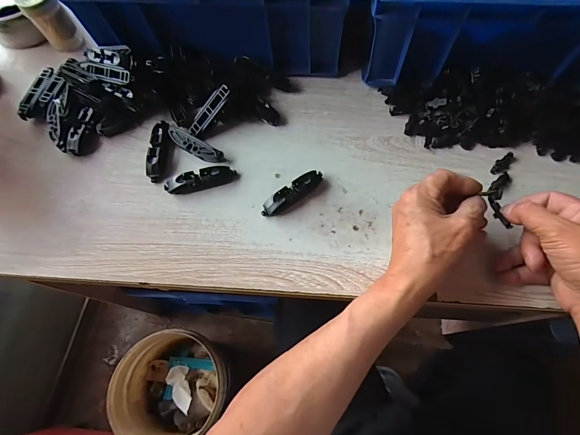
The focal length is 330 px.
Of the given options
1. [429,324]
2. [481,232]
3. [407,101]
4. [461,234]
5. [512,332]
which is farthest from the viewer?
[429,324]

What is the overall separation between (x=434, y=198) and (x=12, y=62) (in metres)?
0.632

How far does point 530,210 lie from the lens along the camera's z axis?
0.298 m

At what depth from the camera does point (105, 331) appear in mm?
1087

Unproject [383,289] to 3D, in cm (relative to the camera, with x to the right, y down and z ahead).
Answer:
(8.3, 6.4, 28.9)

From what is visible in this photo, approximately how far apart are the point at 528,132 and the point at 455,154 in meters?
0.086

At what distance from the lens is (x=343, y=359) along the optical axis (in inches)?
10.90

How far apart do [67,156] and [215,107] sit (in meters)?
0.198

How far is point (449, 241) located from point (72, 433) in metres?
0.859

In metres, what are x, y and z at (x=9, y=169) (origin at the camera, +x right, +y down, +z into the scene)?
(-0.350, -0.060, 0.434)

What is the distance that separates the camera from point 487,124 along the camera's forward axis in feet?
1.272

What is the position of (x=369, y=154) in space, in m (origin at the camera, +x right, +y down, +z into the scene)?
(0.100, -0.078, 0.409)

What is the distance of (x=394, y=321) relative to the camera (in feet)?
0.911

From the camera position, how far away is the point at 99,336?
107.6 cm

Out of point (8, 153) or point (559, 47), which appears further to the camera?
point (8, 153)

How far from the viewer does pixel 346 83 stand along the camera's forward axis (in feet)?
1.485

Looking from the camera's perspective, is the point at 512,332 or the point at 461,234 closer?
the point at 461,234

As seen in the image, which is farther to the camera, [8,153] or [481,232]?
[8,153]

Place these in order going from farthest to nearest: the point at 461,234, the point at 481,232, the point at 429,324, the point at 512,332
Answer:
the point at 429,324 > the point at 512,332 > the point at 481,232 > the point at 461,234

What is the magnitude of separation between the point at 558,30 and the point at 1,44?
0.740 meters

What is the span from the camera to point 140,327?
1.087 metres

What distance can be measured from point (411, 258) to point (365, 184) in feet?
0.435

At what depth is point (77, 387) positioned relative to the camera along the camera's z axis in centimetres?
102.3
